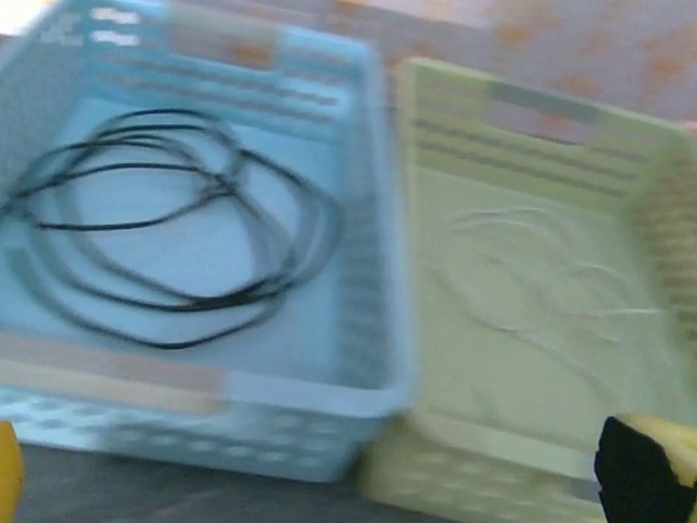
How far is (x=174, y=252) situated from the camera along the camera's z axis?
33.2 centimetres

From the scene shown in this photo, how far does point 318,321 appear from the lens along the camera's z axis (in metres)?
0.323

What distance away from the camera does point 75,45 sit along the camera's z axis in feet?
1.234

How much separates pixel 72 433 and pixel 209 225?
15.8 centimetres

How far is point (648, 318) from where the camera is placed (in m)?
0.398

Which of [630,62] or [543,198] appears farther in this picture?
[630,62]

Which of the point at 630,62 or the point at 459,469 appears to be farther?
the point at 630,62

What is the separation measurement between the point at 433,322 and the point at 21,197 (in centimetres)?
24.5

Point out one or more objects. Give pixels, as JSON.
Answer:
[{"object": "black cable", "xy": [162, 225]}, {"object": "pale cable", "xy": [544, 297]}]

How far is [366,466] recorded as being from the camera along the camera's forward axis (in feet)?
0.847

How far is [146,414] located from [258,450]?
4.8 centimetres

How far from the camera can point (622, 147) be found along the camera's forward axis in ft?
1.436

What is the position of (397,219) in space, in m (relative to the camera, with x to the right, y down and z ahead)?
(0.022, -0.019, 0.272)

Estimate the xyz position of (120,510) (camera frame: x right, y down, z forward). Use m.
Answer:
(-0.091, 0.099, 0.232)

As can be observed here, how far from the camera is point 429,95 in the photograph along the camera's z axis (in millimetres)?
418

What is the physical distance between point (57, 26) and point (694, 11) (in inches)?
19.26

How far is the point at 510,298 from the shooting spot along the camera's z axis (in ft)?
1.234

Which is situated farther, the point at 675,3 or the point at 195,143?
the point at 675,3
